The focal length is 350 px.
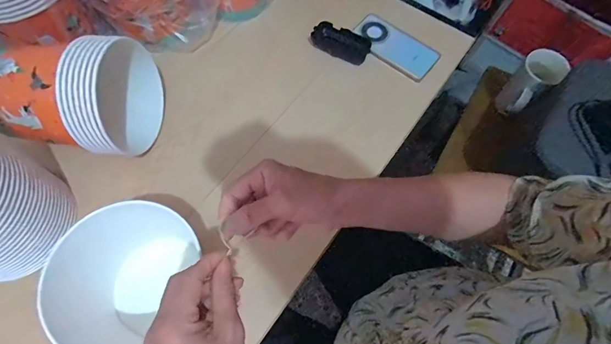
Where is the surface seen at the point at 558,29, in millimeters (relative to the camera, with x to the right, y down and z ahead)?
(751, -421, 1029)

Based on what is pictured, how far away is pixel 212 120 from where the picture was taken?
58.8 cm

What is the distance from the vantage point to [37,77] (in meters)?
0.439

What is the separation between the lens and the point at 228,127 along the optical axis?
584 mm

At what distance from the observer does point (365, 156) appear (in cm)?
58.5

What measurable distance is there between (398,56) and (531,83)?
0.305m

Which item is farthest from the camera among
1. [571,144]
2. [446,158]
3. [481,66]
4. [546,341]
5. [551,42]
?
[481,66]

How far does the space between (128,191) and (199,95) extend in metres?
0.201

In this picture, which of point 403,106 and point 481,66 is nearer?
point 403,106

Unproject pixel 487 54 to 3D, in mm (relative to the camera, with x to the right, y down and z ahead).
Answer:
(622, -400, 1183)

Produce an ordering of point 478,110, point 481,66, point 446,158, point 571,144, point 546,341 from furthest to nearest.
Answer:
point 481,66, point 446,158, point 478,110, point 571,144, point 546,341

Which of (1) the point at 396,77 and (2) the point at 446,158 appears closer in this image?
(1) the point at 396,77

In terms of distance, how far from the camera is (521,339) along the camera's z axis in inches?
9.65

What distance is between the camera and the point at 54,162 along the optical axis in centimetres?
54.7

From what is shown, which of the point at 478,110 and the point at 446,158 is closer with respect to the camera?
the point at 478,110

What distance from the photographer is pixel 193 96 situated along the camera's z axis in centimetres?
60.6

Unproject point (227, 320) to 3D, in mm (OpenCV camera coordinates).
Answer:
(-69, 130, 304)

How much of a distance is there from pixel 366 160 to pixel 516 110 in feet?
1.211

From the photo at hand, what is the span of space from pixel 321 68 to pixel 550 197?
416 millimetres

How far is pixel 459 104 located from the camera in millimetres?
1181

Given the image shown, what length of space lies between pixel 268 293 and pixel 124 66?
38.2cm

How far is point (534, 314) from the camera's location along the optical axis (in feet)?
0.823

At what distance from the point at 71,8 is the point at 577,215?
709 mm
